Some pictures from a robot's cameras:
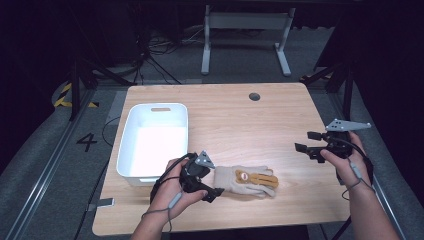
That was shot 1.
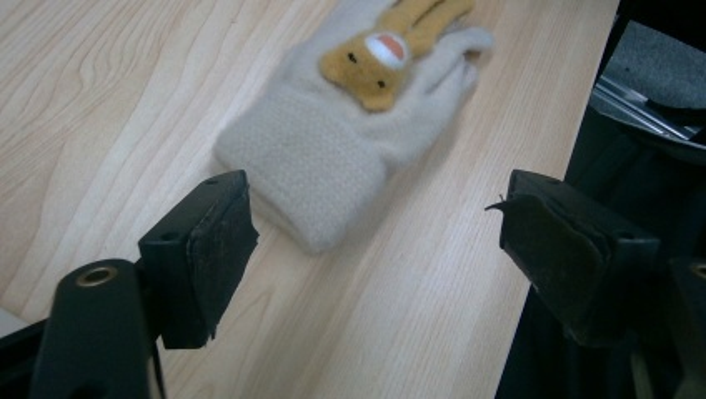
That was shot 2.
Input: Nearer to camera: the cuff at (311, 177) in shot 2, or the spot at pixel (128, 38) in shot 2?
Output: The cuff at (311, 177) in shot 2 is closer.
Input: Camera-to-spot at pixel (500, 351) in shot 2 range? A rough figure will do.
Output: The camera is 191 mm from the spot at pixel (500, 351) in shot 2.
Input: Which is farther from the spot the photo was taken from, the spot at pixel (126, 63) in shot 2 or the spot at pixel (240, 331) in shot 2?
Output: The spot at pixel (126, 63) in shot 2, by depth.
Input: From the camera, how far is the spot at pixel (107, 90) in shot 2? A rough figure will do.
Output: The camera is 204 mm from the spot at pixel (107, 90) in shot 2.
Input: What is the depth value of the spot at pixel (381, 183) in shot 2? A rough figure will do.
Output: It's 180 mm away.
